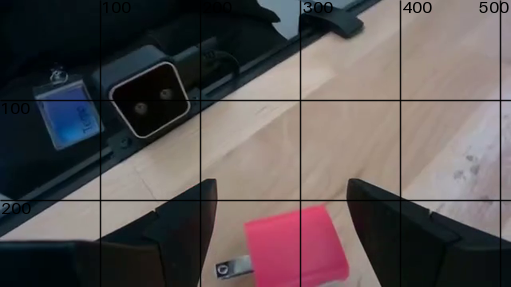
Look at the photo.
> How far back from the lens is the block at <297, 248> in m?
0.107
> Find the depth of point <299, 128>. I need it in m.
0.187
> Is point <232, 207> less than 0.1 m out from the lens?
No
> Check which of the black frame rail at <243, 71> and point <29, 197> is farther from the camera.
black frame rail at <243, 71>
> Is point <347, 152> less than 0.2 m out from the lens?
Yes
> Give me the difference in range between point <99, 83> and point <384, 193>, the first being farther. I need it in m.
0.060
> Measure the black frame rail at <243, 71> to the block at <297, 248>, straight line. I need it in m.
0.162
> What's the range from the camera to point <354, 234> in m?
0.141
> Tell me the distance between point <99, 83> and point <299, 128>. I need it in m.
0.130
